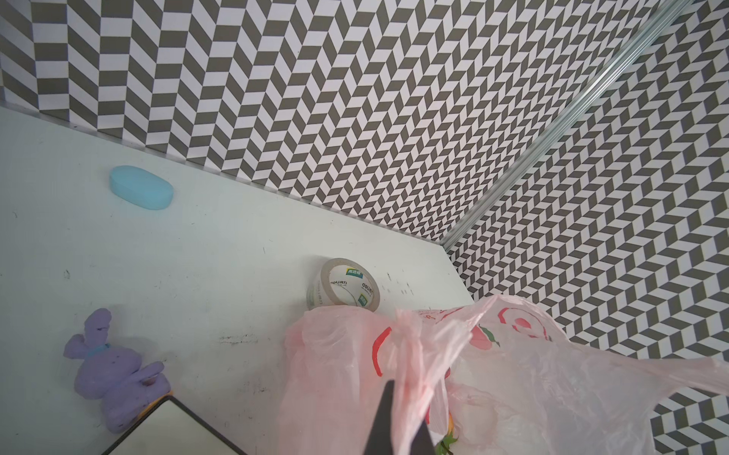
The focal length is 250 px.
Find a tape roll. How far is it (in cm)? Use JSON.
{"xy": [343, 285], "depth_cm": 43.4}
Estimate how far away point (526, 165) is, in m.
0.71
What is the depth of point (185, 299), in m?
0.28
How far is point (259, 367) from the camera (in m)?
0.28
